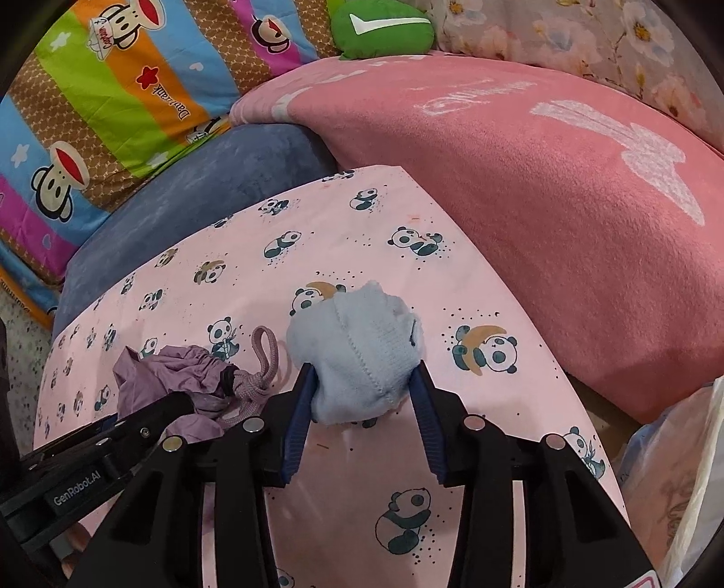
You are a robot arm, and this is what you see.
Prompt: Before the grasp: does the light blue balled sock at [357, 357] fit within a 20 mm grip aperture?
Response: No.

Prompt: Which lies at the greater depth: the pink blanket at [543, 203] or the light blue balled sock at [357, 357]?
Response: pink blanket

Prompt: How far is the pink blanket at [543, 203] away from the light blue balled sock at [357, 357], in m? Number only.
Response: 0.200

